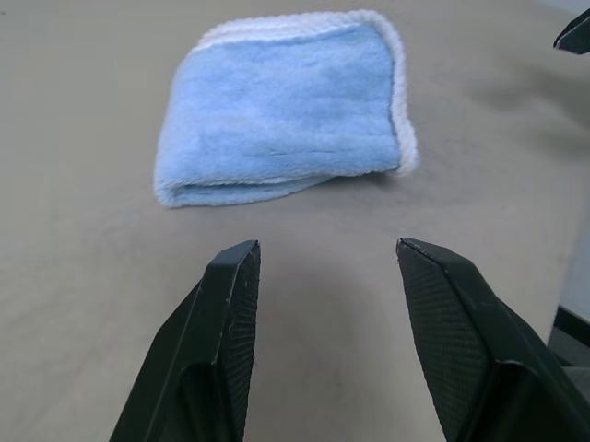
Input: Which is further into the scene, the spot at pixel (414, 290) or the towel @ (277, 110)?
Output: the towel @ (277, 110)
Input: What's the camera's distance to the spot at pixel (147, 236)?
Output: 0.181 metres
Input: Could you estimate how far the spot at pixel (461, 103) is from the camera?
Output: 0.286 metres
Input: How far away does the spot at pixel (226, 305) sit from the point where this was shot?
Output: 0.069 metres
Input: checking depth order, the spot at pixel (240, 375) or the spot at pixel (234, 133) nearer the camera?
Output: the spot at pixel (240, 375)
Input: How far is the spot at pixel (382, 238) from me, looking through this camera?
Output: 0.193 metres
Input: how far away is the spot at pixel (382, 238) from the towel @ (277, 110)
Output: 0.089 metres
